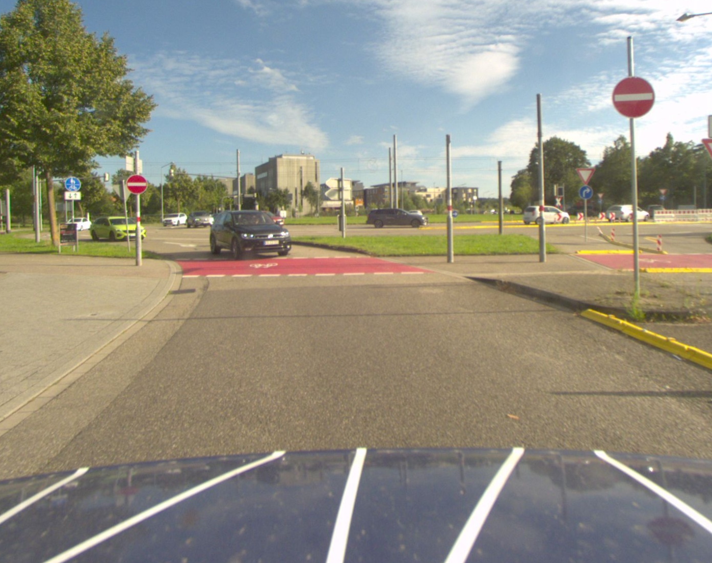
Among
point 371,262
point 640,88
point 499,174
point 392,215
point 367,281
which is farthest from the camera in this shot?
point 392,215

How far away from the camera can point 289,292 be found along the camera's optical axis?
9684 millimetres

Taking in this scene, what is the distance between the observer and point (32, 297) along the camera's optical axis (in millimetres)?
9810

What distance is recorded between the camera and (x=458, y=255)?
1513cm

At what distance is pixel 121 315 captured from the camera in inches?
316

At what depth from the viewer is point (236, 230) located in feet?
52.3

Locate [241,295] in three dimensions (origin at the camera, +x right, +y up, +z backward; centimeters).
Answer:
(-233, -24, -967)

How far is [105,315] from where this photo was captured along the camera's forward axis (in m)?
7.96

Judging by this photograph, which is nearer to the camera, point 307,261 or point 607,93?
point 607,93

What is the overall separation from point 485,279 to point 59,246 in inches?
770

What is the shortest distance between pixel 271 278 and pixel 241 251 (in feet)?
12.5

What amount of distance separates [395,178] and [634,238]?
26678 mm

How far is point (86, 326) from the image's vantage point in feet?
23.9

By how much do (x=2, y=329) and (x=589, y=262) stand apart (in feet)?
44.2

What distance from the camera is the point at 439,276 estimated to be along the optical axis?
37.2ft

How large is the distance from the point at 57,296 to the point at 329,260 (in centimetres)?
761

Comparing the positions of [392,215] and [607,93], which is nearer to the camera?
[607,93]

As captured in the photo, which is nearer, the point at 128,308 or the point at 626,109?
the point at 626,109

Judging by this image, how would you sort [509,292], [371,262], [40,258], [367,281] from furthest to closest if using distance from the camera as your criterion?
1. [40,258]
2. [371,262]
3. [367,281]
4. [509,292]

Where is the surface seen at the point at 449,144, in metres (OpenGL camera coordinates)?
(2.51, 3.69, -12.04)

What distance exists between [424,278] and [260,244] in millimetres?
6220

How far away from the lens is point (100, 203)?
7301 centimetres

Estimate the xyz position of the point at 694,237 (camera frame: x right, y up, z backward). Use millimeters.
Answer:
(16736, 2234, -22600)
